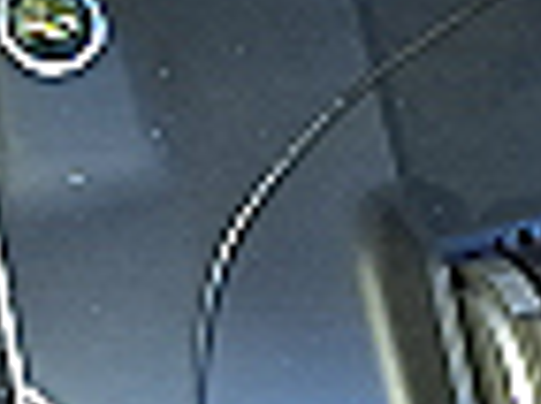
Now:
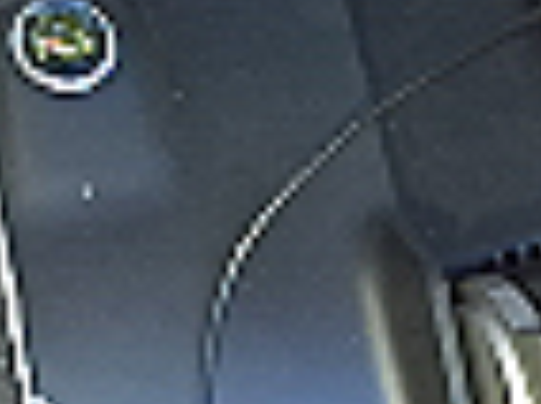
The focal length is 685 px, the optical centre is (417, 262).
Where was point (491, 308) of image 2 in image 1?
[491, 293]
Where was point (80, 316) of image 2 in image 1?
[70, 305]
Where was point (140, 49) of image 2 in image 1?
[128, 28]
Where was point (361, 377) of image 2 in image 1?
[362, 366]
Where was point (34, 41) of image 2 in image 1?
[18, 23]
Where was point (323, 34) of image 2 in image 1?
[320, 7]
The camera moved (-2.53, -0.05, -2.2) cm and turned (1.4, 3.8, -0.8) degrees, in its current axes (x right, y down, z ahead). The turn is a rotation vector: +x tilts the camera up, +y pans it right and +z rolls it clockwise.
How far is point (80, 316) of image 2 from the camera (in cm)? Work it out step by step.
Same point in image 1: (70, 305)
Lens distortion: small
With the camera's turn undone = (70, 305) rotated by (-1.4, -3.8, 0.8) degrees = (9, 318)
Shift in x = 9 - 80 = -71 px
Pixels from centre = 9 - 417 = -408 px
Depth = (focal length * move right - pixels from centre * move ahead) / shift = (685 * (-2.53) - (-408) * (-2.2)) / (-71) = (-1733.05 - 897.6) / (-71) = -2630.65 / (-71) = 37.1 cm
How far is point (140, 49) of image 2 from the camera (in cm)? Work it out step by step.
Same point in image 1: (128, 28)
Lens distortion: small
With the camera's turn undone = (128, 28) rotated by (-1.4, -3.8, 0.8) degrees = (79, 35)
Shift in x = 79 - 140 = -61 px
Pixels from centre = 79 - 417 = -338 px
Depth = (focal length * move right - pixels from centre * move ahead) / shift = (685 * (-2.53) - (-338) * (-2.2)) / (-61) = (-1733.05 - 743.6) / (-61) = -2476.65 / (-61) = 40.6 cm
